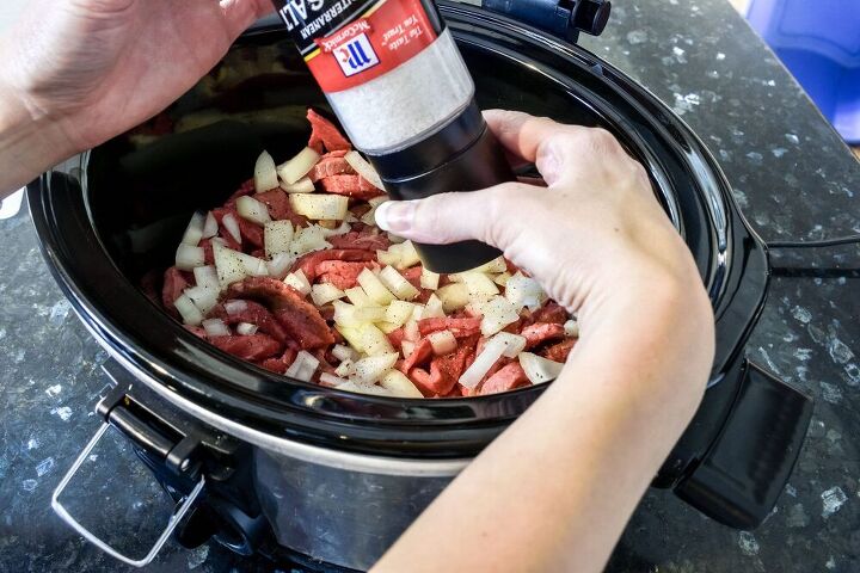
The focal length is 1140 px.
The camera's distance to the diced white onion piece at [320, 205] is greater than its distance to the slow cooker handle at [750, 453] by 0.155 metres.
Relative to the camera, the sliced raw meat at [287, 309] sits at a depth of 0.579 metres.
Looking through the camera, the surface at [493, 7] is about 0.621 metres away.
